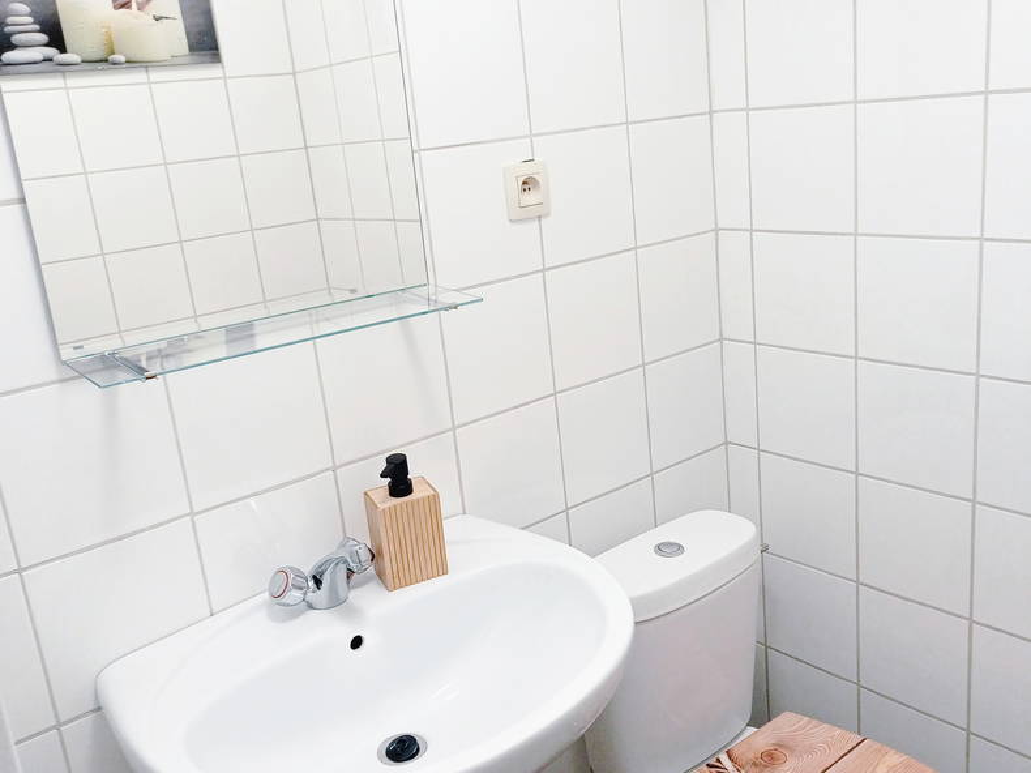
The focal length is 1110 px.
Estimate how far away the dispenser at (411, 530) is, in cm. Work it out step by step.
Edges: (395, 452), (413, 585)
Actual size ≈ 17.5 cm
Size in the image = √((413 − 395)² + (585 − 452)²) = 134 px
Depth = focal length × actual size / size in the image = 1110 × 17.5 / 134 = 145.0 cm
